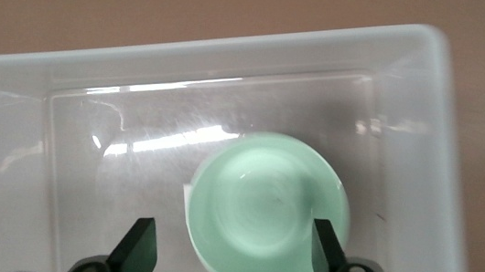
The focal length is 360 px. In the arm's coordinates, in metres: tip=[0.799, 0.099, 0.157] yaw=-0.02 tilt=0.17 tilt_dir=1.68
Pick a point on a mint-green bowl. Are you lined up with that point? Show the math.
Mint-green bowl: pixel (259, 192)
Going straight down, the gripper lands at: (248, 197)
Offset right in the image ≈ 0.010 m
Offset up in the image ≈ 0.004 m
Image right, in the arm's axes = (cos(yaw), sin(yaw)) = (cos(-0.02), sin(-0.02)) = (1.000, -0.020)
Image up, in the arm's axes = (-sin(yaw), cos(yaw)) = (0.020, 1.000)
Move = offset right × image right + offset up × image up = 0.010 × (1.000, -0.020) + 0.004 × (0.020, 1.000) = (0.010, 0.004) m
Goal = tip + move = (0.799, 0.099) + (0.010, 0.004) = (0.809, 0.103) m
Distance to move = √(0.010² + 0.004²) = 0.011 m
Lined up (within 0.02 m)? 0.011 < 0.02, so yes
